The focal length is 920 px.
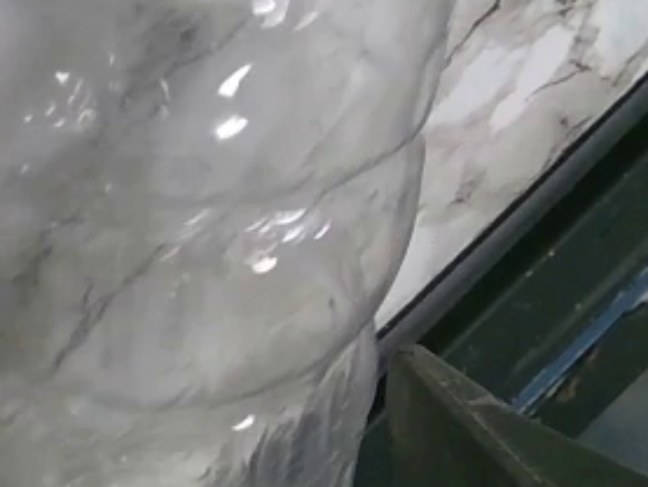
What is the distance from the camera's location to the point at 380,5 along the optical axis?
0.472ft

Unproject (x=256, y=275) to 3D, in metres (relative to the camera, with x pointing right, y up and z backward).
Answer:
(-0.011, -0.005, -0.140)

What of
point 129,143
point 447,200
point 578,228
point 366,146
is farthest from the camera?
point 578,228

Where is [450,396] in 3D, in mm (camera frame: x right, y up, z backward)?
(16, -19, -119)

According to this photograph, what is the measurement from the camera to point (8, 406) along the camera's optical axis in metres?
0.133

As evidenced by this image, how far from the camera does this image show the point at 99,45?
124 mm

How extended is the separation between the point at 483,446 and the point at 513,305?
184mm

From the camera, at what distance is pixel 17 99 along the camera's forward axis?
0.405ft

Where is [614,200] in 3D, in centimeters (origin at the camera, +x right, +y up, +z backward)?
(8.4, 1.3, -28.2)

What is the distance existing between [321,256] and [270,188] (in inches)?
0.60

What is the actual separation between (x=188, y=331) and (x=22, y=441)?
0.030 meters

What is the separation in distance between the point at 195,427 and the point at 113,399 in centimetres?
1.4

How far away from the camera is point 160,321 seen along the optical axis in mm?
135

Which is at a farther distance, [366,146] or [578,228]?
[578,228]

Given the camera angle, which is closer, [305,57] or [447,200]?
[305,57]

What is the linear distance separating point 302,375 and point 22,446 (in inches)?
1.78

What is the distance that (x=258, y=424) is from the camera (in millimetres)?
146

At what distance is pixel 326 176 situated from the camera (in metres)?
0.146

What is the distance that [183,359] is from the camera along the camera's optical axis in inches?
5.39

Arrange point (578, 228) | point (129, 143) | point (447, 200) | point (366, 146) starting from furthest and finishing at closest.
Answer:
point (578, 228) → point (447, 200) → point (366, 146) → point (129, 143)

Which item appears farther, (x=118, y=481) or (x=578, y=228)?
(x=578, y=228)

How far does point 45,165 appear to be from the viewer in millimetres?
127

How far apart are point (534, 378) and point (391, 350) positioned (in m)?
0.083
